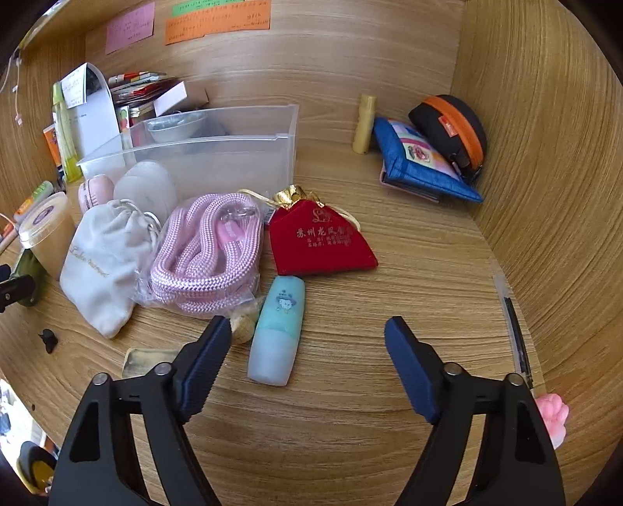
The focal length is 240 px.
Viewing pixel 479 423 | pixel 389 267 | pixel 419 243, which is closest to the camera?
pixel 479 423

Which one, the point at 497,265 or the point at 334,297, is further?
the point at 497,265

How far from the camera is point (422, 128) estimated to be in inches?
10.36

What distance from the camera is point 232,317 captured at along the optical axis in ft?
0.434

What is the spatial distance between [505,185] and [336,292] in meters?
0.225

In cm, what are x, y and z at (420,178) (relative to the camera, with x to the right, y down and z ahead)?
(11.8, -8.4, 22.3)

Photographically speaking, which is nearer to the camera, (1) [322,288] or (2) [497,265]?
(1) [322,288]

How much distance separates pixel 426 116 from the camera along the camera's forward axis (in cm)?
24.9

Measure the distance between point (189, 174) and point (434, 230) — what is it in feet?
0.819

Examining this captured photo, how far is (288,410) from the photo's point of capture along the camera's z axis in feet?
0.348

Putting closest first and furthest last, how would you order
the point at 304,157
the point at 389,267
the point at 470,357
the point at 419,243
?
1. the point at 470,357
2. the point at 389,267
3. the point at 419,243
4. the point at 304,157

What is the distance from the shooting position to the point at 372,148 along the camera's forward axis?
372 millimetres

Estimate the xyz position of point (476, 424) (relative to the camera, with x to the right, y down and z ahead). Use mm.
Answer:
(104, 102, 94)

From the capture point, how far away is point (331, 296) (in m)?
0.162

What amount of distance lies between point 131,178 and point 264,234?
0.134 metres

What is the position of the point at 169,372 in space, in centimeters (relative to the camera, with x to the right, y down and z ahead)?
(-4.6, 3.8, 6.5)

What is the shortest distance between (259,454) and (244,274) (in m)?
0.101

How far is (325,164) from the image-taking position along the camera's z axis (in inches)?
12.47

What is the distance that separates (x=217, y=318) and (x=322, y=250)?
0.091m

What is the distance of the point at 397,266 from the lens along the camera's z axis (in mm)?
187

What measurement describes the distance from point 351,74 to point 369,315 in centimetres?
37.1

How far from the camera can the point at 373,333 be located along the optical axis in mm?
142

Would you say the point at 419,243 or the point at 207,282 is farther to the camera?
the point at 419,243
